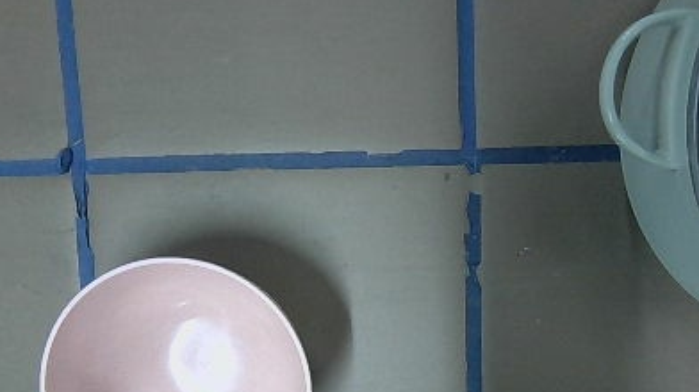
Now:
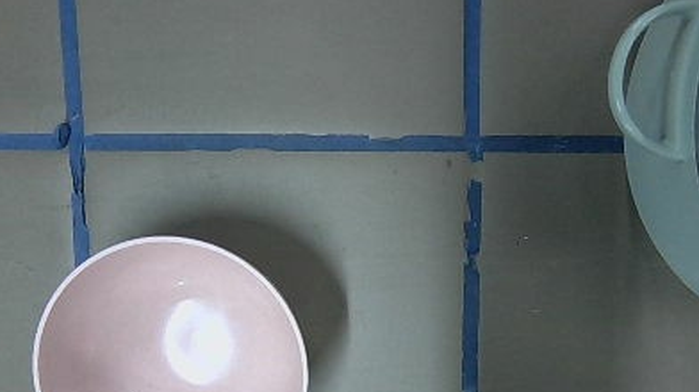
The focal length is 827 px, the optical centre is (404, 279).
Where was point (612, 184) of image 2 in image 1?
[610, 193]
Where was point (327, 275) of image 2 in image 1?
[329, 291]
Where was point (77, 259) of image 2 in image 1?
[82, 282]
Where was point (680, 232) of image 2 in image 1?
[677, 239]
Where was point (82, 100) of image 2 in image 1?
[83, 125]
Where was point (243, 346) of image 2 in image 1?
[248, 364]
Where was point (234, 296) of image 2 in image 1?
[237, 314]
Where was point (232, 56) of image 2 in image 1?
[230, 77]
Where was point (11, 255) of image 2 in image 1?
[17, 280]
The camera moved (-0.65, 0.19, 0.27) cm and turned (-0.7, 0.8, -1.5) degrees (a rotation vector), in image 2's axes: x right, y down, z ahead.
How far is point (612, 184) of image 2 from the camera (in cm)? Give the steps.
In image 1: (610, 193)
Lens distortion: small
Without the rotation = (610, 193) rotated by (0.7, -0.8, 1.5) degrees = (600, 188)
Disparity in x = 600 - 612 = -12 px
Pixels from centre = 600 - 404 = 196 px
Depth = (focal length × move right - pixels from centre × move ahead) / disparity = (827 × (-0.65) - 196 × 0.27) / (-12) = (-537.55 - 52.92) / (-12) = -590.47 / (-12) = 49.2 cm
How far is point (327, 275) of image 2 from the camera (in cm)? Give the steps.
In image 1: (329, 291)
Lens distortion: small
Without the rotation = (329, 291) rotated by (0.7, -0.8, 1.5) degrees = (317, 279)
Disparity in x = 317 - 327 = -10 px
Pixels from centre = 317 - 404 = -87 px
Depth = (focal length × move right - pixels from centre × move ahead) / disparity = (827 × (-0.65) - (-87) × 0.27) / (-10) = (-537.55 - (-23.49)) / (-10) = -514.06 / (-10) = 51.4 cm
